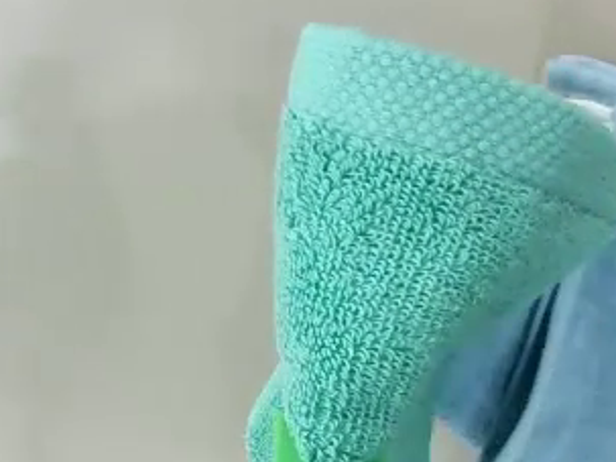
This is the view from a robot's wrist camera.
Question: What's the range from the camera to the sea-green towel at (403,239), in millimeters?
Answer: 120

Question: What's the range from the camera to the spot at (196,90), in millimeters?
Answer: 411

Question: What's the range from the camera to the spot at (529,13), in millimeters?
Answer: 310

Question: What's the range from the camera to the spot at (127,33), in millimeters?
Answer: 441

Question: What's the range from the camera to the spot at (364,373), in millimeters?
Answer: 126

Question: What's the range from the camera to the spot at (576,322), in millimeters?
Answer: 285

